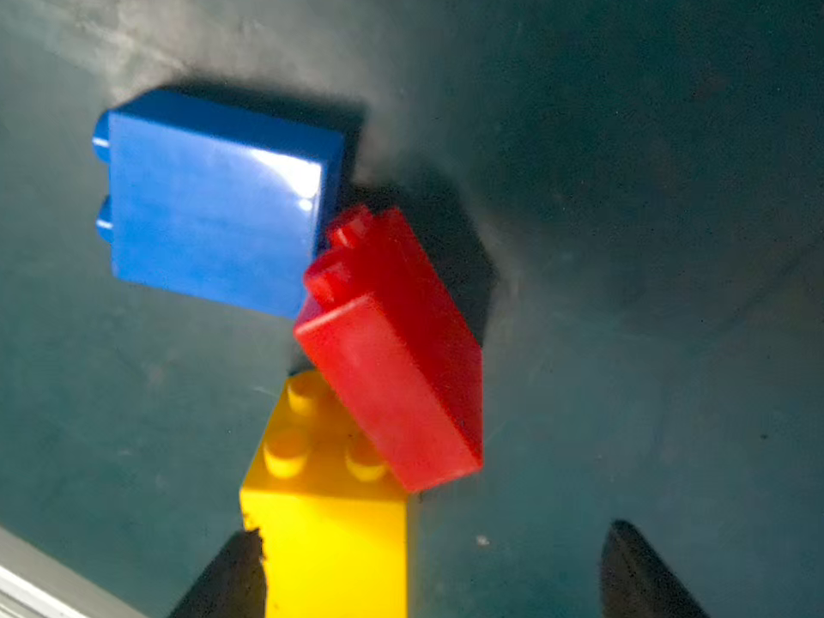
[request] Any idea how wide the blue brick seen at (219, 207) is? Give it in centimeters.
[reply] 3.9
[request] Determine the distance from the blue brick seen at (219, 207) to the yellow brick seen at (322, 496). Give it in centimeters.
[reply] 5.4
